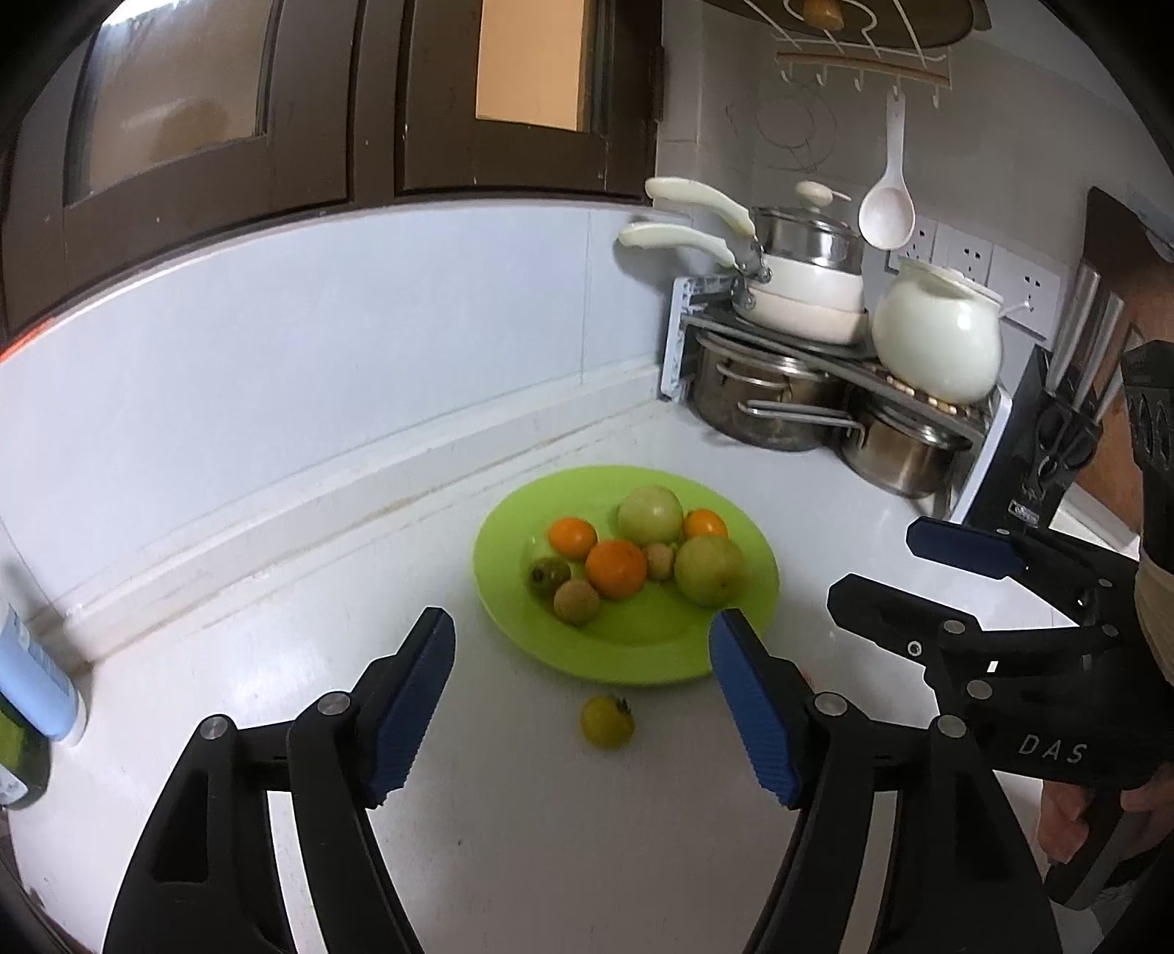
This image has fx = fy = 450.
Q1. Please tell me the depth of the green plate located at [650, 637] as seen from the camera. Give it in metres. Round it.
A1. 0.27 metres.

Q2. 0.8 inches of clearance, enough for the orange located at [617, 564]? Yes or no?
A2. No.

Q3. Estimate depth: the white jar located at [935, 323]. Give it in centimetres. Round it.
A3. 29 centimetres.

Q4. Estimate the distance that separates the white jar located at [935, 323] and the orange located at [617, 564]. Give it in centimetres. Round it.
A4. 36 centimetres.

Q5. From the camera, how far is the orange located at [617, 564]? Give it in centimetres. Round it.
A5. 28 centimetres.

